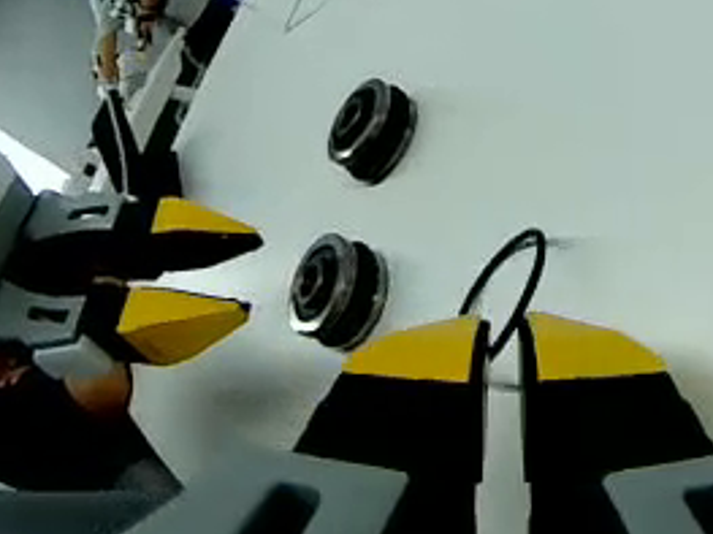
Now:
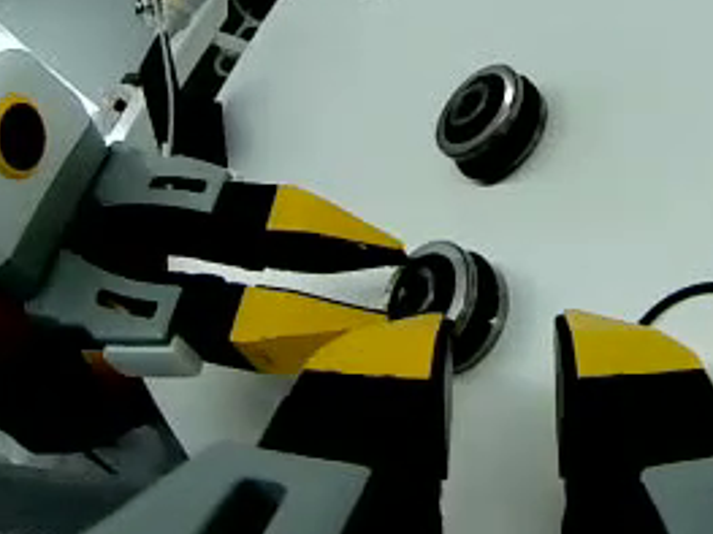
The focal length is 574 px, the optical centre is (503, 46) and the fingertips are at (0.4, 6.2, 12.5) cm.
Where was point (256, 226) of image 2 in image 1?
[144, 233]
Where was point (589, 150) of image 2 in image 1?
[458, 145]
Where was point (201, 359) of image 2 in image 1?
[109, 354]
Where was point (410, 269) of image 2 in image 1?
[306, 260]
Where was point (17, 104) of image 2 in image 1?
out of view
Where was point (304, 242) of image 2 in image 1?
[180, 240]
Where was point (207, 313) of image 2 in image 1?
[104, 312]
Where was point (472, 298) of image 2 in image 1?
[352, 278]
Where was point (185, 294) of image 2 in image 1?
[88, 300]
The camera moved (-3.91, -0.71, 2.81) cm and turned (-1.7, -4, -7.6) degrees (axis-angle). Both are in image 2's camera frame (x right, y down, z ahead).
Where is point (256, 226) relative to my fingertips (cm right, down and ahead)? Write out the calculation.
Same point in image 1: (144, 233)
Lens distortion: too large to triangulate
Estimated depth ≈ 17.3 cm
Right of the camera ≈ -8.3 cm
Down from the camera ≈ 6.0 cm
From the fingertips = (right, down, depth) - fingertips = (-8.3, 6.0, 17.3) - (0.4, 6.2, 12.5) = (-8.7, -0.2, 4.8) cm
Between the fingers? no
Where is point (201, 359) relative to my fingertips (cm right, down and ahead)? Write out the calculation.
Same point in image 1: (109, 354)
Lens distortion: too large to triangulate
Estimated depth ≈ 13.9 cm
Right of the camera ≈ -9.2 cm
Down from the camera ≈ 9.6 cm
From the fingertips = (right, down, depth) - fingertips = (-9.2, 9.6, 13.9) - (0.4, 6.2, 12.5) = (-9.6, 3.4, 1.4) cm
Between the fingers? no
